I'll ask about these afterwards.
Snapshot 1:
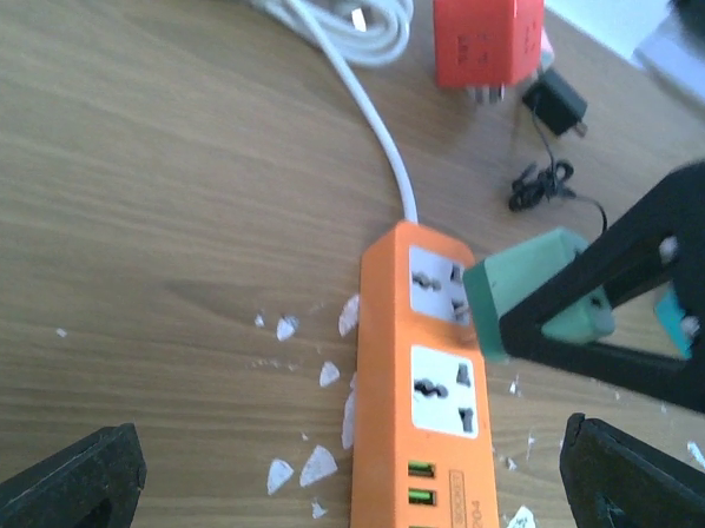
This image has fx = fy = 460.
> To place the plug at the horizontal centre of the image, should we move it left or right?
Left
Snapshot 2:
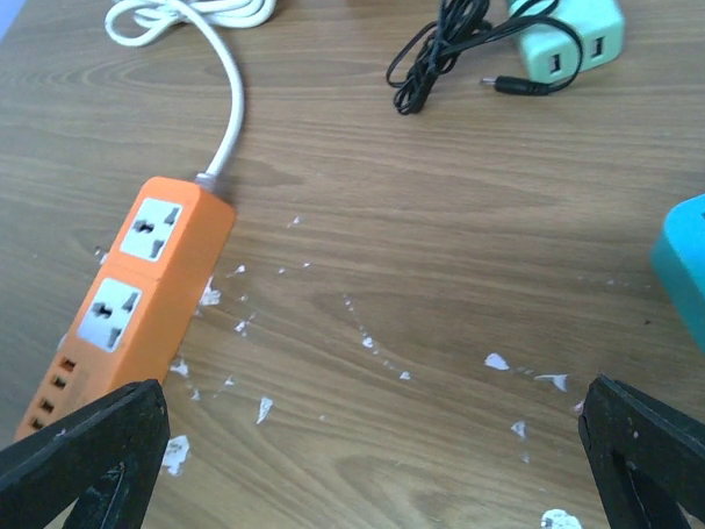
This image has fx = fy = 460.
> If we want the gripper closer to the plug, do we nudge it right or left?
Right
